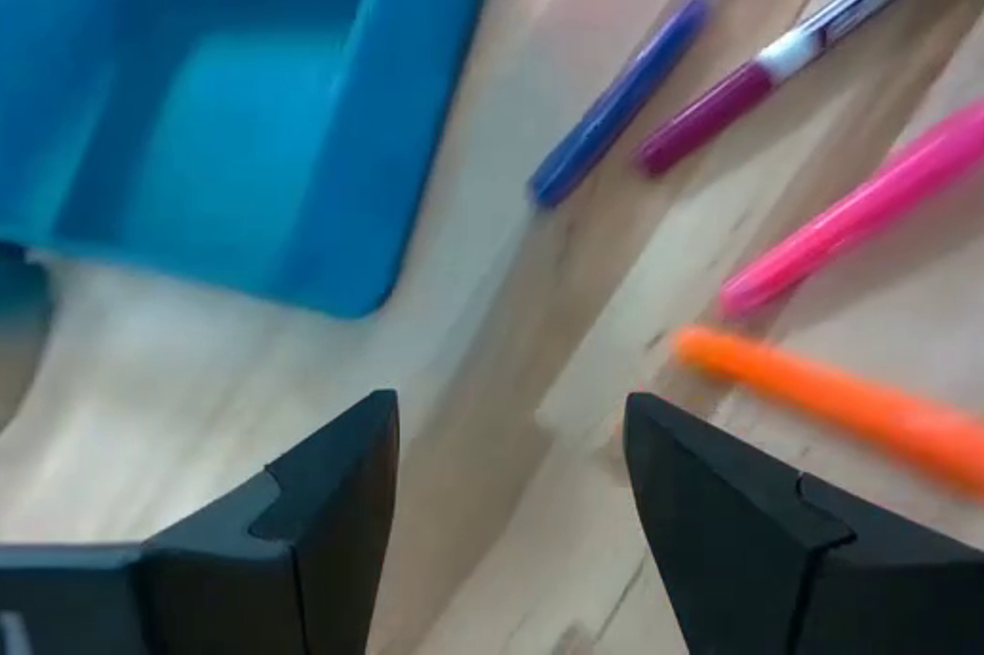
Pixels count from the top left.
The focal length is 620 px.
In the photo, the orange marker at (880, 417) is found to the right of the gripper.
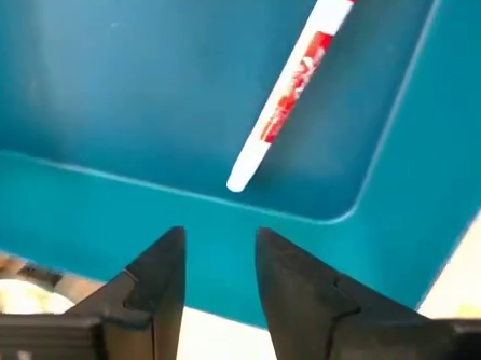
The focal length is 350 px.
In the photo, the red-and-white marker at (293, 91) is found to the right of the gripper.
